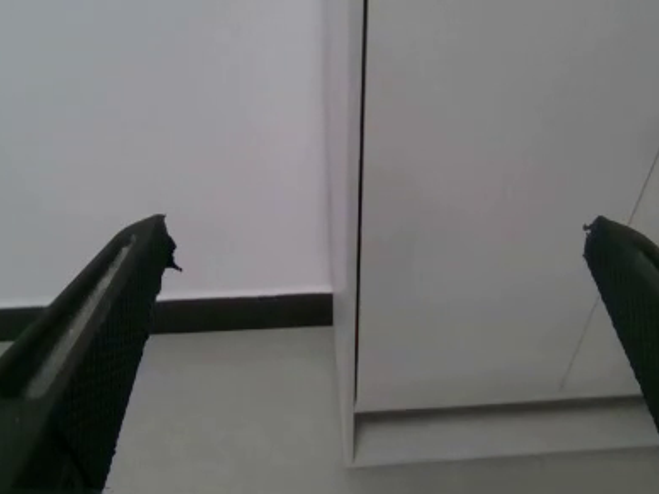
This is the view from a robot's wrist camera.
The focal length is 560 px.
[INFO] the spot at pixel (x=561, y=185) camera depth (centimetres): 39
[INFO] the spot at pixel (x=29, y=216) camera depth (centimetres): 63
[INFO] the spot at pixel (x=389, y=219) camera depth (centimetres): 39
[INFO] the spot at pixel (x=259, y=46) camera depth (centimetres): 54
[INFO] the spot at pixel (x=486, y=148) camera depth (centimetres): 36
[INFO] the spot at pixel (x=466, y=94) camera depth (centimetres): 34
[INFO] the spot at pixel (x=321, y=218) camera depth (centimetres): 66
